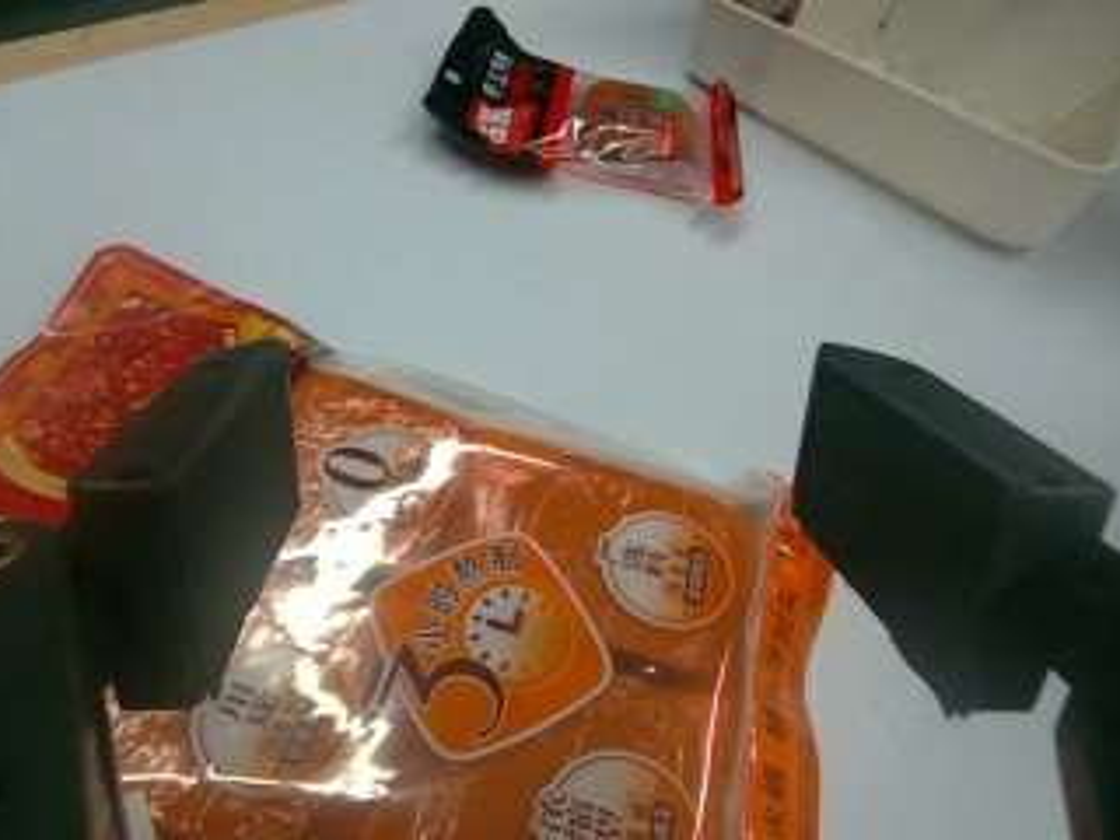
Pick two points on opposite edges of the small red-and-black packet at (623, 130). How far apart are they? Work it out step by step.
True size ≈ 15.2 cm
Edges: (440, 71), (740, 168)
Apparent size = √((740 - 440)² + (168 - 71)²) = 315 px
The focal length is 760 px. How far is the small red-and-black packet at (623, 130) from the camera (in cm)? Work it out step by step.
Distance from the camera = focal length × true size / apparent size = 760 × 15.2 / 315 = 36.7 cm
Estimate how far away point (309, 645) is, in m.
0.179
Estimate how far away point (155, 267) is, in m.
0.261
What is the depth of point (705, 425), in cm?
27.0
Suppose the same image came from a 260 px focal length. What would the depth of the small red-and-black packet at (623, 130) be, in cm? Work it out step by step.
Distance from the camera = focal length × true size / apparent size = 260 × 15.2 / 315 = 12.5 cm
